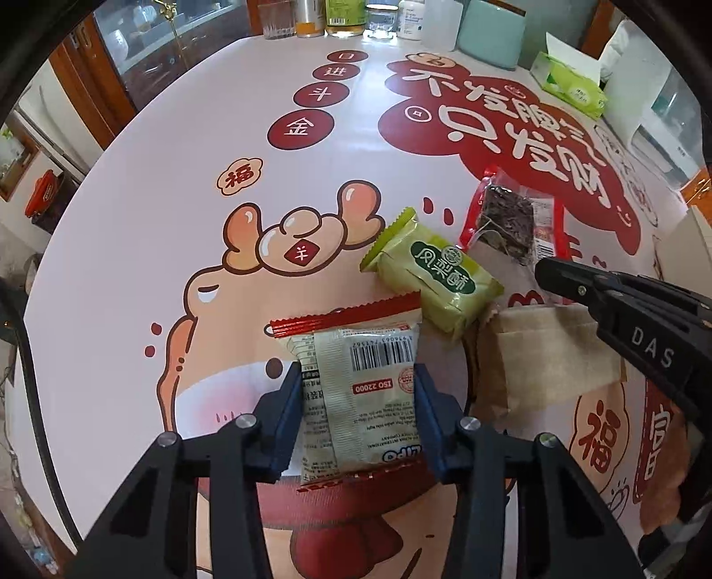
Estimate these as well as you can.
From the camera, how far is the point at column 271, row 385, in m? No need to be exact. 0.12
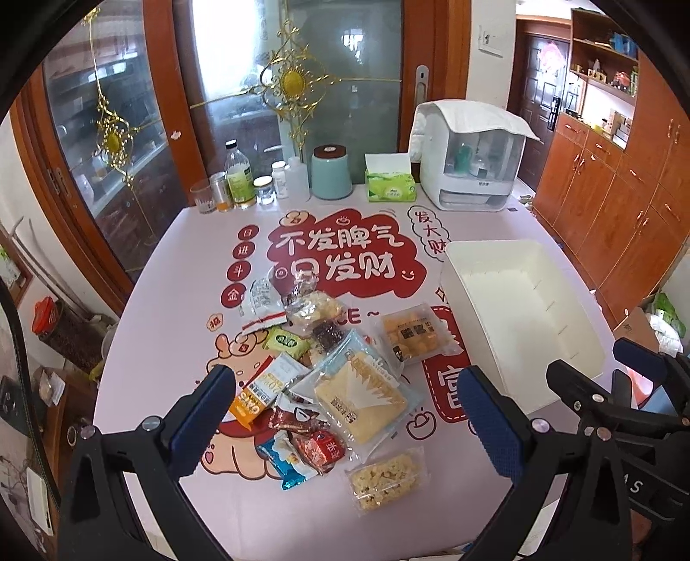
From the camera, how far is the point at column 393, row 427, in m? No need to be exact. 0.32
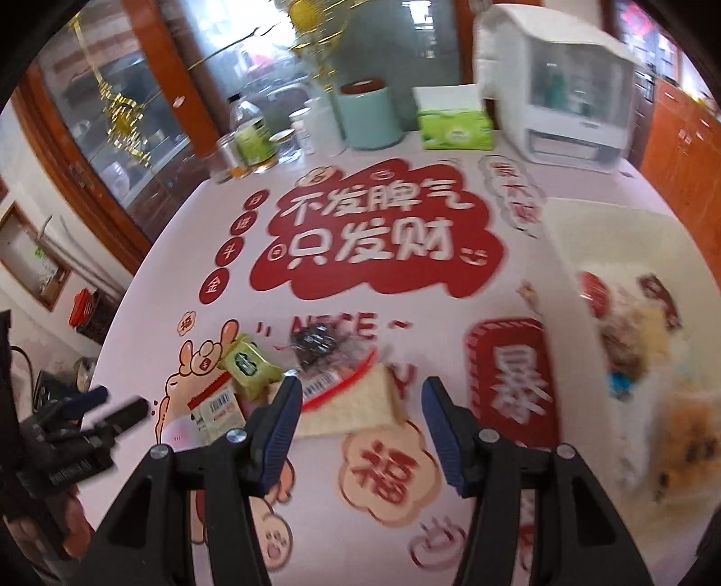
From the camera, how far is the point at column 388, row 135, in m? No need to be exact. 0.44
